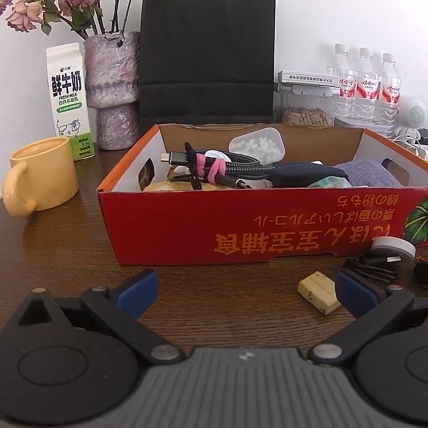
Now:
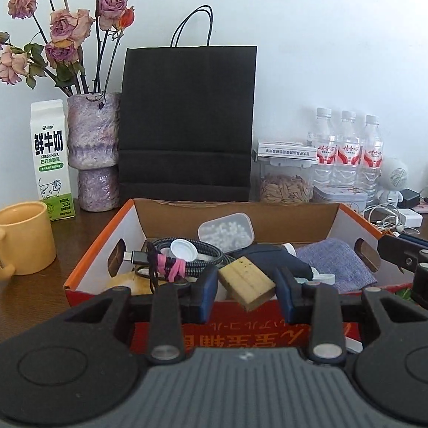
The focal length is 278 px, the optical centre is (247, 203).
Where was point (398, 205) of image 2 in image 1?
[416, 141]
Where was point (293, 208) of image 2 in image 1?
[320, 130]
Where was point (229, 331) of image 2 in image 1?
[274, 227]
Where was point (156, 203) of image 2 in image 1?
[183, 127]
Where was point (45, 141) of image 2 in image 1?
[63, 82]
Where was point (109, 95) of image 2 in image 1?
[127, 33]
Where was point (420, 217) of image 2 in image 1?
out of view
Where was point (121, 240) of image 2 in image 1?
[149, 160]
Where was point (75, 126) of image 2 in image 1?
[93, 66]
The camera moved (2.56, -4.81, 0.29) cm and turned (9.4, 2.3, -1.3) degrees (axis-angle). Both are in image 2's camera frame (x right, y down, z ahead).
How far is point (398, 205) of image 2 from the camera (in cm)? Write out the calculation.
Same point in image 1: (416, 141)
Lens distortion: too large to triangulate
Depth by eye ≈ 64.4 cm
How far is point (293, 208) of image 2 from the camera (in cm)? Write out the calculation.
Same point in image 1: (320, 130)
Lens distortion: too large to triangulate
Depth by eye ≈ 42.3 cm
